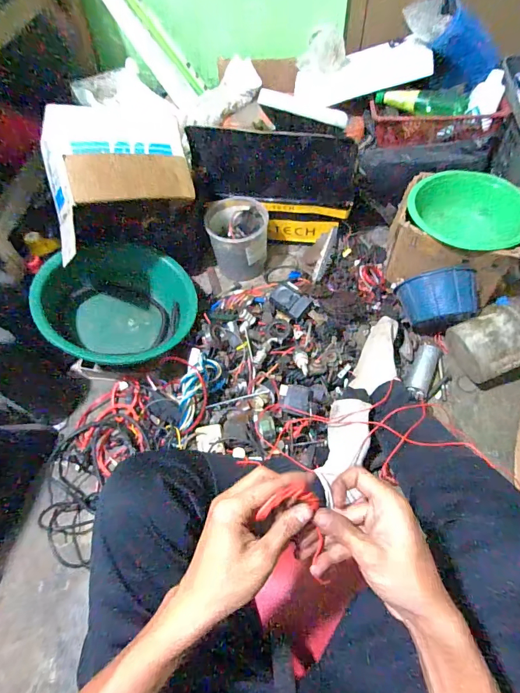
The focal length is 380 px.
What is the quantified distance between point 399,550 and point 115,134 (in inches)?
35.65

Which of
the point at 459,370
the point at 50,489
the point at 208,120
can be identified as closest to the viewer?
the point at 50,489

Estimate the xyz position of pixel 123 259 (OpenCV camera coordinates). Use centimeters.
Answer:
(-35.1, -22.5, 97.4)

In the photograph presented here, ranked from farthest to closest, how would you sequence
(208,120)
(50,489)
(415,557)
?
(208,120) > (50,489) > (415,557)

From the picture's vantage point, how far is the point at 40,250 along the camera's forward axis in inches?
37.08

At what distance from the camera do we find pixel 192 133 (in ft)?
3.073

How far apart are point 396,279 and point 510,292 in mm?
307

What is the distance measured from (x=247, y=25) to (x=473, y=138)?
0.682 metres

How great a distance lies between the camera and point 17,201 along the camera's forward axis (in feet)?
2.864

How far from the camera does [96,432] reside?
2.877 feet

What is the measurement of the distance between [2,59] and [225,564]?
104.6 centimetres

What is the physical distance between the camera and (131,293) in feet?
3.283

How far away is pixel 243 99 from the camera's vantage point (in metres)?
1.069

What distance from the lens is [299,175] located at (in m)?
1.021

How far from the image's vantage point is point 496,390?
2.871 ft

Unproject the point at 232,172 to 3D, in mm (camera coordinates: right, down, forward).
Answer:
(-74, -465, 1011)

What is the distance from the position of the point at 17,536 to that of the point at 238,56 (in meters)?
1.314

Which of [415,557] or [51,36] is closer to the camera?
[415,557]

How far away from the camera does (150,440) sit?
2.704ft

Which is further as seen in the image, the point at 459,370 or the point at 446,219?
the point at 446,219

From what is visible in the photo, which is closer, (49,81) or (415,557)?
(415,557)

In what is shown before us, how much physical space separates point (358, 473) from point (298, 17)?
3.904 ft

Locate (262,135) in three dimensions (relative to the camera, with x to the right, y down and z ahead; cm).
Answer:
(0.7, -54.3, 97.3)
